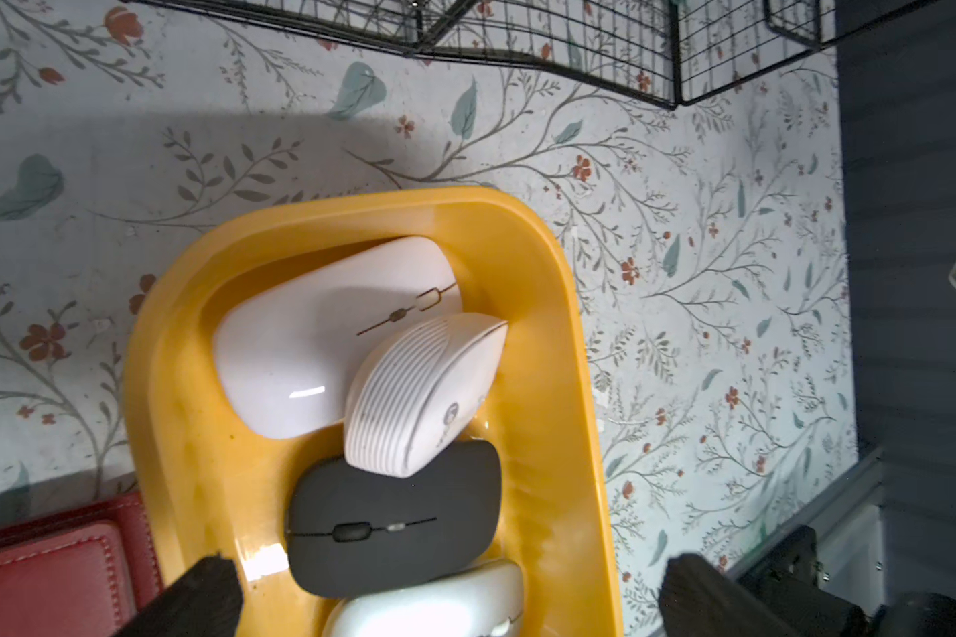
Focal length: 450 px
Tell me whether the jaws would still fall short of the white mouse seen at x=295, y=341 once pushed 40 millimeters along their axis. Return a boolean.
true
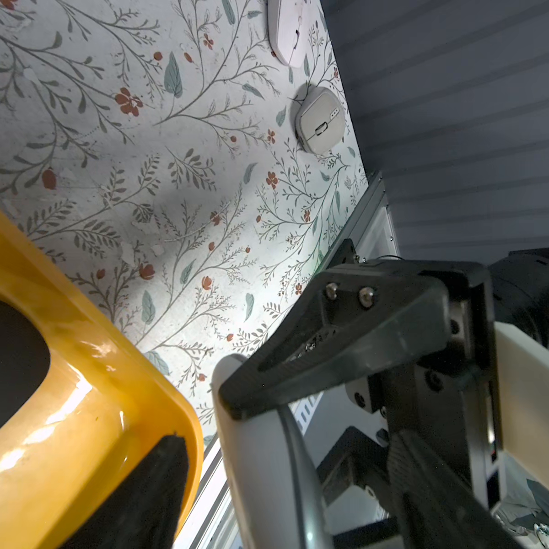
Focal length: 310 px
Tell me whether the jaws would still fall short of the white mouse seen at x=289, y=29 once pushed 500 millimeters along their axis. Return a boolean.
false
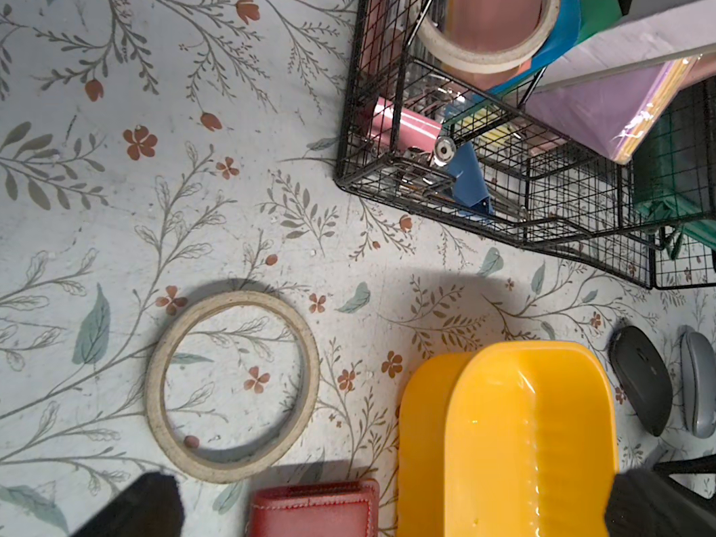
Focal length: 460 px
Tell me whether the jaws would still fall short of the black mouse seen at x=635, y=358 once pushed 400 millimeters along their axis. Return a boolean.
false
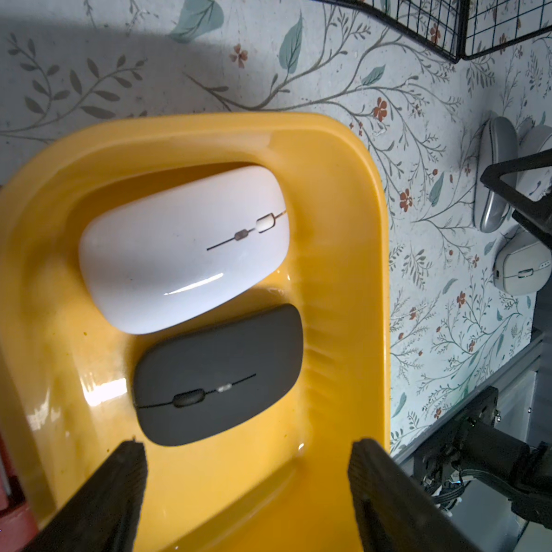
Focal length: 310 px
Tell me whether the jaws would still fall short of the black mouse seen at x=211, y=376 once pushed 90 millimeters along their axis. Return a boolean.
false
